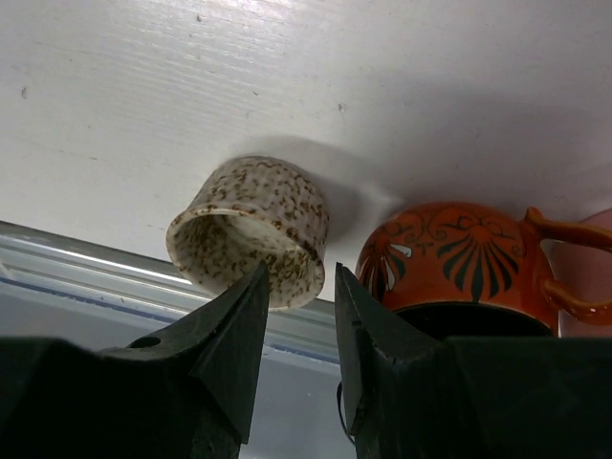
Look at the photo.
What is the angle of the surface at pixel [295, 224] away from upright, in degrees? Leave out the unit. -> 9
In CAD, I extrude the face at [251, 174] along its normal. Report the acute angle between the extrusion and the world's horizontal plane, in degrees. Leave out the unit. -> 1
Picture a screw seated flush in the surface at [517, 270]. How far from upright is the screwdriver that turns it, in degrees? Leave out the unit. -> 81
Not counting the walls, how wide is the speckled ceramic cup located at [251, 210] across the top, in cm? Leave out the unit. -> 6.4
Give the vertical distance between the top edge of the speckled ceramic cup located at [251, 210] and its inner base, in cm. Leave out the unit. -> 3.4
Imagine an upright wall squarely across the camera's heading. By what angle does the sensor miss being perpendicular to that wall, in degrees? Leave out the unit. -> 47
